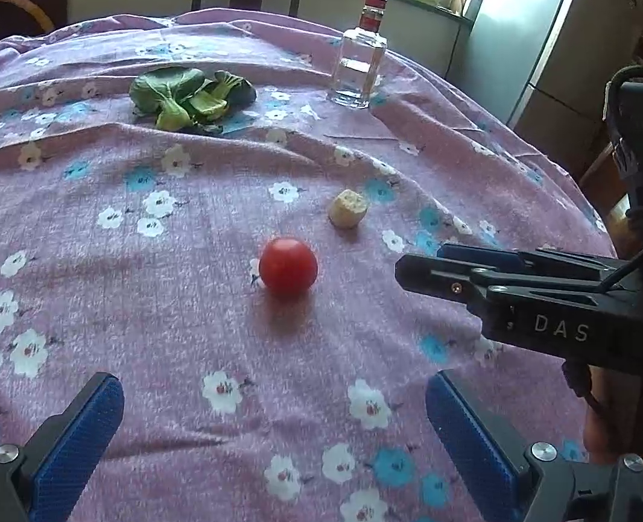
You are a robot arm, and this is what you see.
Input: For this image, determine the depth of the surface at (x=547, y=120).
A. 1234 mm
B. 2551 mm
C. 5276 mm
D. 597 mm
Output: A
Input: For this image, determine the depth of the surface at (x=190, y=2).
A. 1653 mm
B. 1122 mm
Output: B
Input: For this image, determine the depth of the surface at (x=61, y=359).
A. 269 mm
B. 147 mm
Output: B
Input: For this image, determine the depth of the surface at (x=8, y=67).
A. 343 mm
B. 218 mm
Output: A
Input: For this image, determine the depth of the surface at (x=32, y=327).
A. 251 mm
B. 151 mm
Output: B
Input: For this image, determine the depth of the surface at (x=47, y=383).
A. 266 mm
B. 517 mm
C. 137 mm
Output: C
